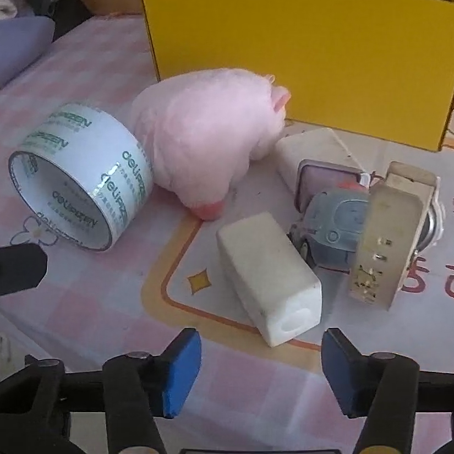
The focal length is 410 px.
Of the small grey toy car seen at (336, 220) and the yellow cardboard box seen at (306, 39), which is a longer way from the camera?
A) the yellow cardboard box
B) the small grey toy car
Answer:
A) the yellow cardboard box
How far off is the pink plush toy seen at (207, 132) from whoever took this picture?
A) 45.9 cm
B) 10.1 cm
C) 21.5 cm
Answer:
C) 21.5 cm
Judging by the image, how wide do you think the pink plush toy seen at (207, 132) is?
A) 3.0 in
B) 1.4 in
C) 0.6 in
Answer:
A) 3.0 in
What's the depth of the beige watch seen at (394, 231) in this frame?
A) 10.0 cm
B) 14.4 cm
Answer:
B) 14.4 cm
